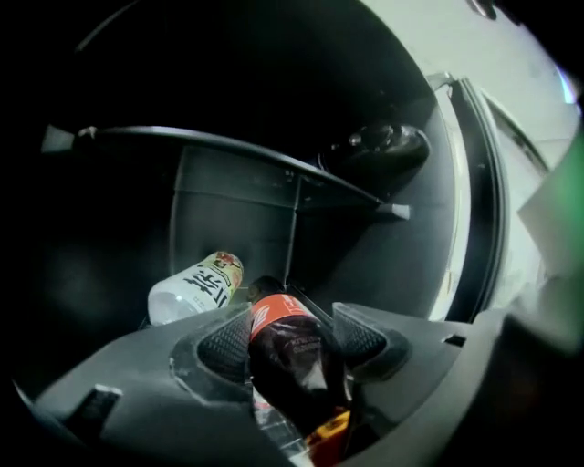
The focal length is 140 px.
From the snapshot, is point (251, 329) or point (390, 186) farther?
point (390, 186)

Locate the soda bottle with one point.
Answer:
(290, 351)

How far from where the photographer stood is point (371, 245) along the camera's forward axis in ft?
0.601

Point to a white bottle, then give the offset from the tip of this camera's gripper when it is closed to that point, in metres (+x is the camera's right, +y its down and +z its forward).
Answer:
(197,287), offset (-0.123, 0.013, 0.032)

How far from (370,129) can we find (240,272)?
0.317 metres

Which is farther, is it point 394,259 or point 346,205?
point 346,205

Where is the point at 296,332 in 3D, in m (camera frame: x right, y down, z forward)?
(0.003, 0.071, 0.086)

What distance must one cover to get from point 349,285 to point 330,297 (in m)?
0.052

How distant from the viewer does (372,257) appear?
18.0cm

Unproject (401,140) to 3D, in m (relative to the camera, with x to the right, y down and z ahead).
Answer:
(0.135, -0.115, 0.123)

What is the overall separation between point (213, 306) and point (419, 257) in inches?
9.92

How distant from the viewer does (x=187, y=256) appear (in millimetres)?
272

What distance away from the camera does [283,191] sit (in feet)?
1.161

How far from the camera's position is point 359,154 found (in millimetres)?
158

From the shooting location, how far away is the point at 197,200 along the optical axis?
0.269 meters

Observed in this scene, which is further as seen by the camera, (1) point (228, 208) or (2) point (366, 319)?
(1) point (228, 208)

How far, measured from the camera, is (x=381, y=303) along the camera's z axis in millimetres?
157

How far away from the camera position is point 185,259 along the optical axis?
27.1 centimetres

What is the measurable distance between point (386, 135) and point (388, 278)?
0.183 meters
